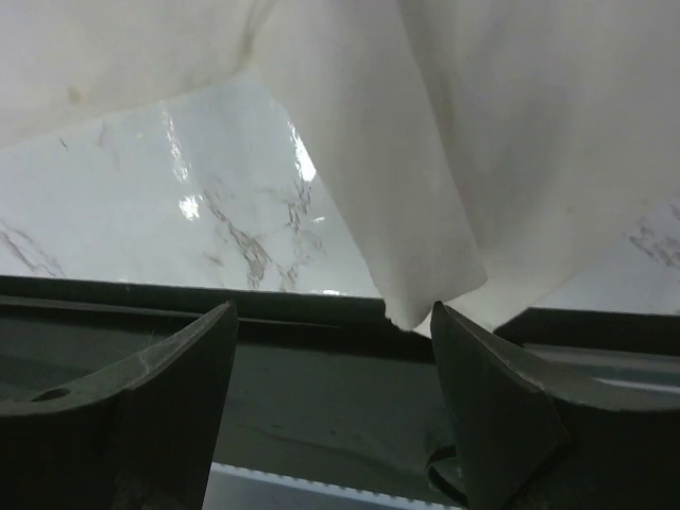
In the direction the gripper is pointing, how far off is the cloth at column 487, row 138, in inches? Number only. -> 1.6
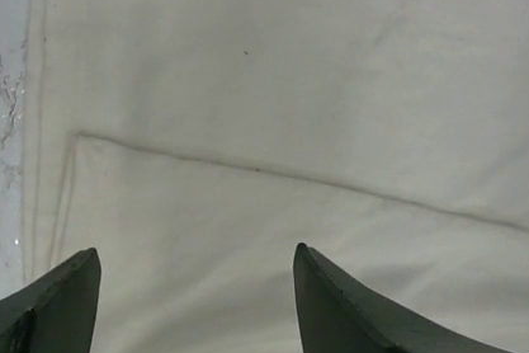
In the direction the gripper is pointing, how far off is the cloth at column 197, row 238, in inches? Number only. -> 3.5
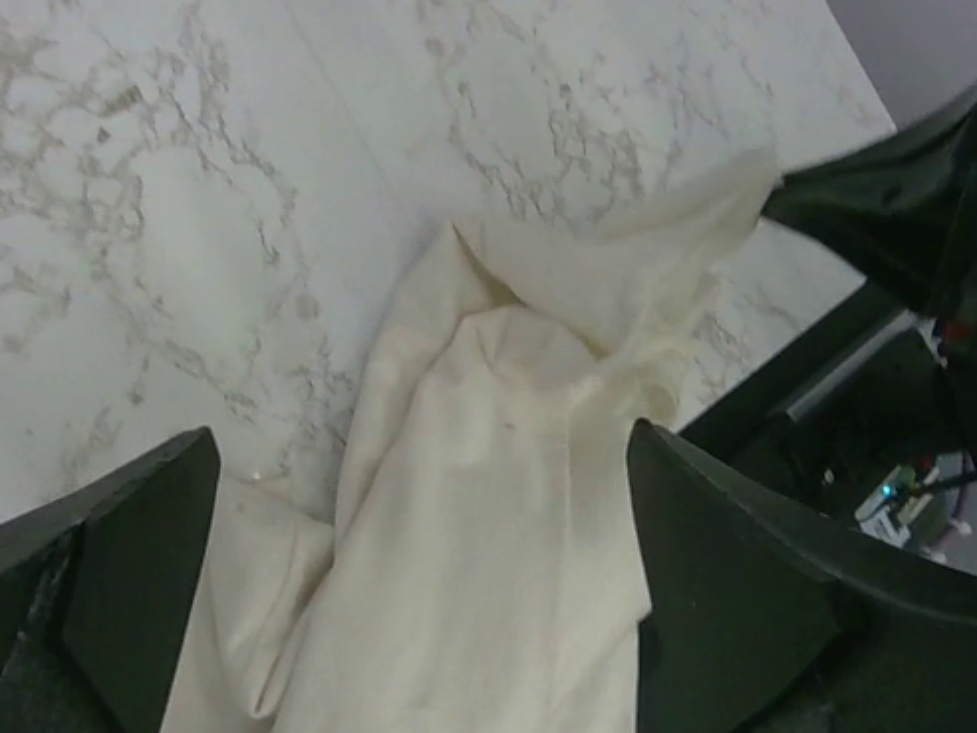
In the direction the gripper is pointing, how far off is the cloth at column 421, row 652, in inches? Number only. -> 1.1
